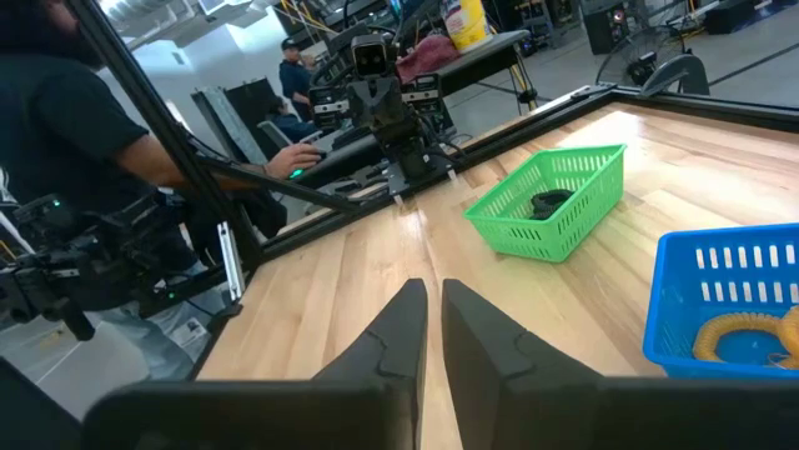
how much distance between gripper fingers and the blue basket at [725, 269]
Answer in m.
0.252 m
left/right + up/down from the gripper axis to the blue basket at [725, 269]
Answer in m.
0.202 m to the right / 0.060 m down
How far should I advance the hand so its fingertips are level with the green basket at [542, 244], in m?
0.250 m
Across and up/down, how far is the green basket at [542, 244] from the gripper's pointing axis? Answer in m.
0.125 m to the right / 0.091 m down
